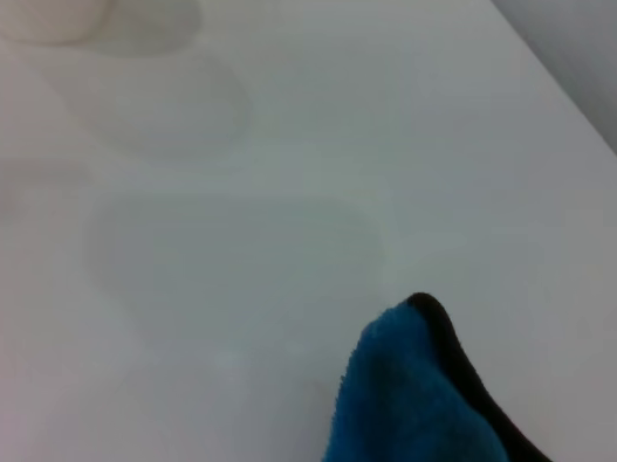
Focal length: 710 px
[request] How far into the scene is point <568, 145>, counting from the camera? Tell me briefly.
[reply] About 33.1 centimetres.
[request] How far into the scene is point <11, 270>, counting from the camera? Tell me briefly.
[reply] Approximately 21.6 centimetres.
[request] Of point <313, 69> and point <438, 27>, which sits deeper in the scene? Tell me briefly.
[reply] The more distant is point <438, 27>.
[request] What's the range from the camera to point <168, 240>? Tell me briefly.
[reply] The depth is 23.8 centimetres.
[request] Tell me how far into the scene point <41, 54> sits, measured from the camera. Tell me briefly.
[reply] 27.1 centimetres from the camera.
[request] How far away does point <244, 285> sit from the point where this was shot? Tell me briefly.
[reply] Roughly 23.5 centimetres from the viewpoint.
